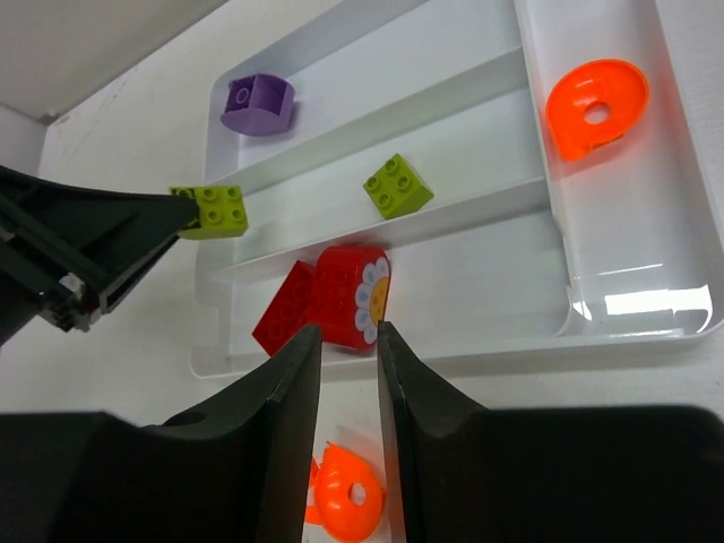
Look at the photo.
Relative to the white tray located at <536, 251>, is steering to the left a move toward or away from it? Away from.
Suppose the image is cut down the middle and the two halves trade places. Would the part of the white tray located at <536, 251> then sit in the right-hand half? No.
